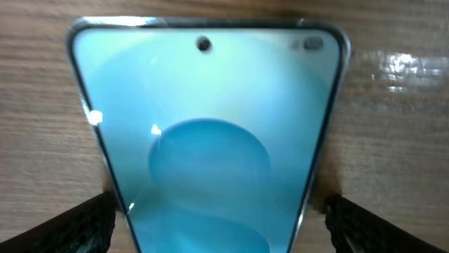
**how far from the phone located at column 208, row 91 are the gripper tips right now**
2.1 inches

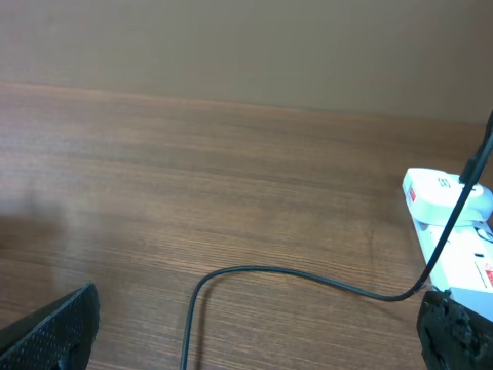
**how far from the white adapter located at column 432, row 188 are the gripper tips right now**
10.4 inches

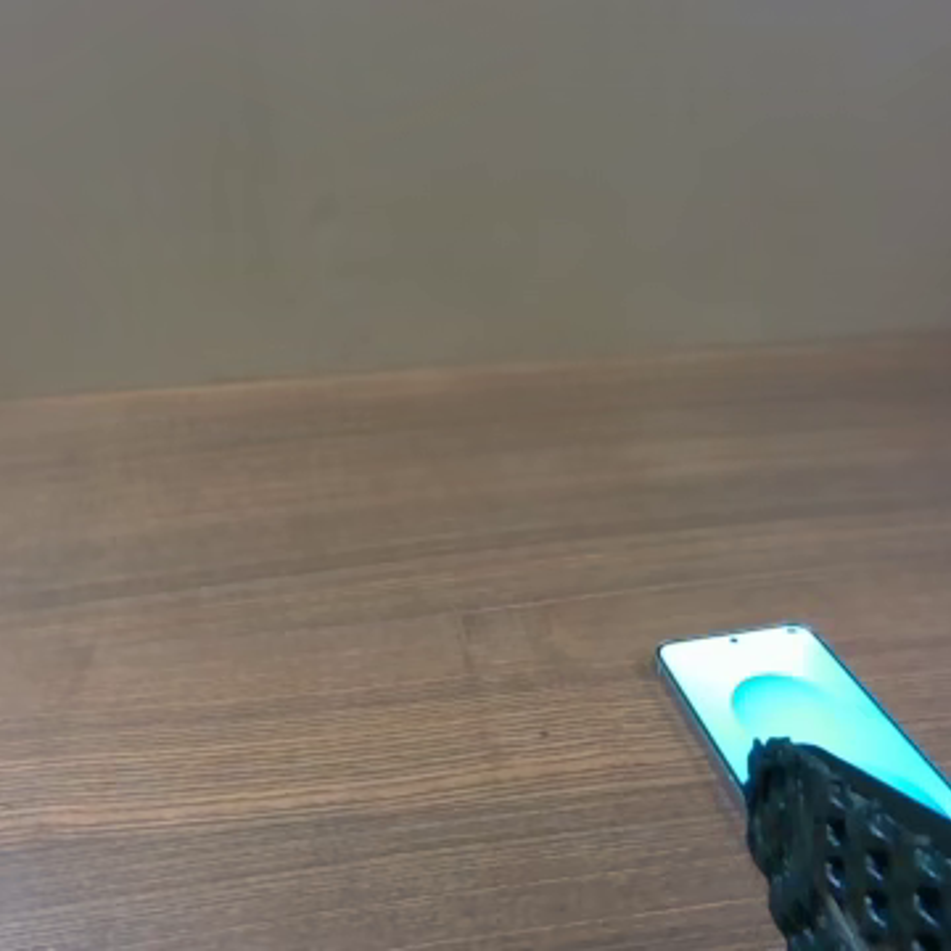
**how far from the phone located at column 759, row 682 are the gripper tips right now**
11.1 inches

